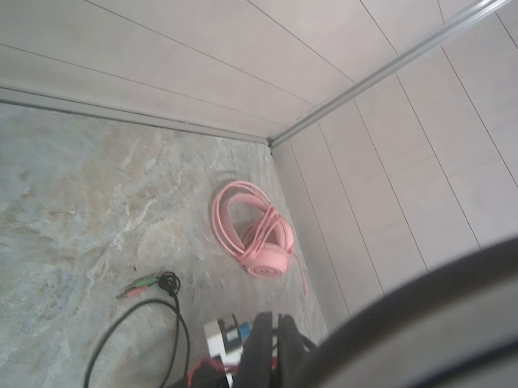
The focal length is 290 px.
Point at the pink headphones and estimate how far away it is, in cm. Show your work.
Position in the image: (261, 247)
Edges: (220, 191), (285, 272)
Span in pixels = sqrt((285 - 220)^2 + (272 - 191)^2) = 104 px
Actual span: about 24.1 cm
Depth = focal length * actual span / span in pixels = 290 * 24.1 / 104 = 67.2 cm
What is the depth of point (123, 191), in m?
0.529
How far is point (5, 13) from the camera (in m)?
0.372
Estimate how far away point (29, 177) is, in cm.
43.0
